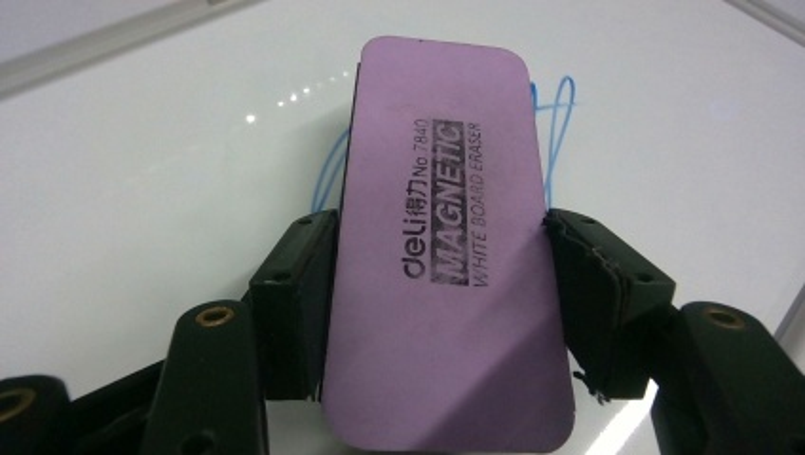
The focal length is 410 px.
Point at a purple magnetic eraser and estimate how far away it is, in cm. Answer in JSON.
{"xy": [449, 372], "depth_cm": 7.4}
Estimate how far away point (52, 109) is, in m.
0.144
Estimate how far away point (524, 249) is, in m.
0.084
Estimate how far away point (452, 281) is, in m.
0.080
